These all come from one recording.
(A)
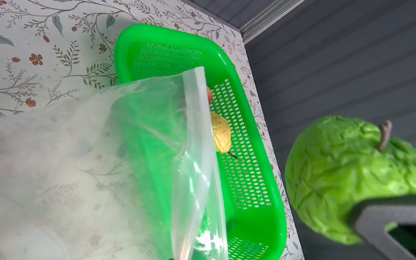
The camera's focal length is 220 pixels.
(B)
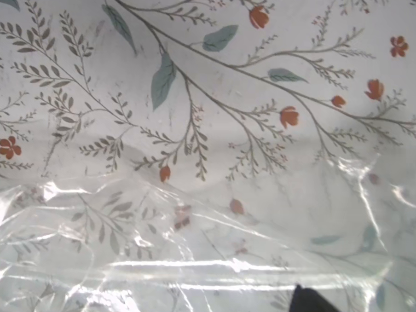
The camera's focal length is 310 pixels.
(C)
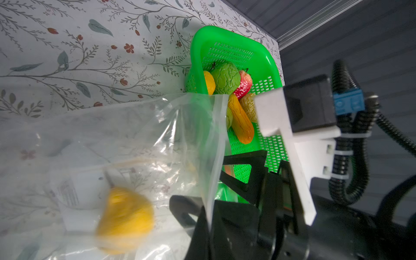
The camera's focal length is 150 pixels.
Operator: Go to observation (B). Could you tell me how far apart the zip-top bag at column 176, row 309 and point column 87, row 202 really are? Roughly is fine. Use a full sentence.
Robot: The real-world distance between the zip-top bag at column 176, row 309 and point column 87, row 202 is approximately 9 cm.
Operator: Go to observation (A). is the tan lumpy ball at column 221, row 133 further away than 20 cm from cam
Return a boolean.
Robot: true
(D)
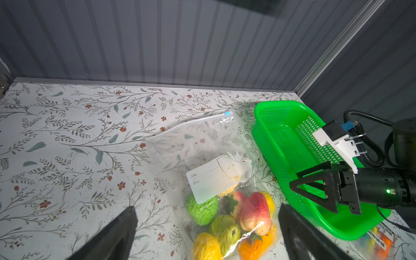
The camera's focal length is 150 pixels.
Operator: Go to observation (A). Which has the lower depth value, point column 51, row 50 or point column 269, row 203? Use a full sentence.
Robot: Measured from the camera, the closer of point column 51, row 50 and point column 269, row 203 is point column 51, row 50.
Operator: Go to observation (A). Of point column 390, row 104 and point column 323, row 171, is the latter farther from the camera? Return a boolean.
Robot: false
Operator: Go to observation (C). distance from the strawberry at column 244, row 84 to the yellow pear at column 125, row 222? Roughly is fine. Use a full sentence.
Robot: Measured in 3D, the distance from the strawberry at column 244, row 84 to the yellow pear at column 125, row 222 is 34 cm.
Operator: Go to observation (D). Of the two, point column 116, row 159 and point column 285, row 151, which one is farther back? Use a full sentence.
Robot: Comparing how far point column 116, row 159 and point column 285, row 151 are from the camera, the farther is point column 285, row 151.
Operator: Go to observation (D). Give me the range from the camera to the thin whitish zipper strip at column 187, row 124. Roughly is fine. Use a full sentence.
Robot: Along the camera's viewing axis, the thin whitish zipper strip at column 187, row 124 is 48 cm out.
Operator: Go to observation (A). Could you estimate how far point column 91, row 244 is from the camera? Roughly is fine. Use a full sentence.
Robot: Point column 91, row 244 is at a depth of 25 cm.
